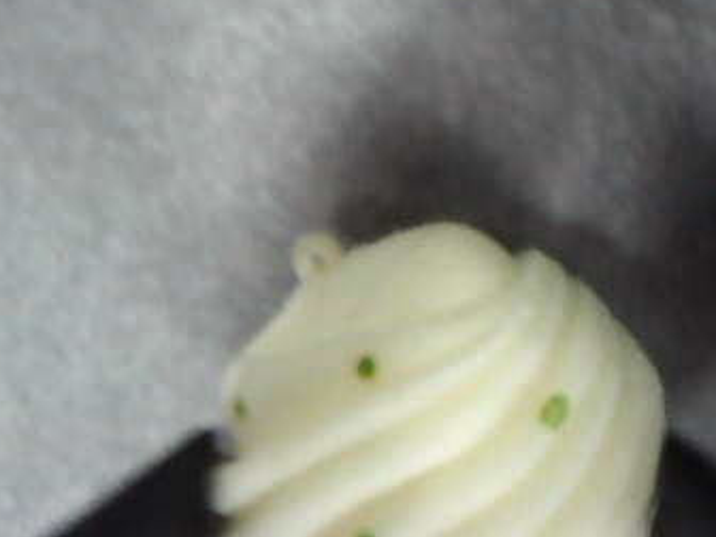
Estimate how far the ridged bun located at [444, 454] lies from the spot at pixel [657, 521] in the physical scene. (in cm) Approx. 2.7 cm
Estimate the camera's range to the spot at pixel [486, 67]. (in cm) Approx. 11.0 cm
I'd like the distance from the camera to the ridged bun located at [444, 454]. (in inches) Approx. 3.9 in
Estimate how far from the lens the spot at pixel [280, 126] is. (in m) Approx. 0.118 m
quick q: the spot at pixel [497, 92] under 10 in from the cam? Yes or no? Yes
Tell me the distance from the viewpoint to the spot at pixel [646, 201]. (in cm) Approx. 11.2 cm
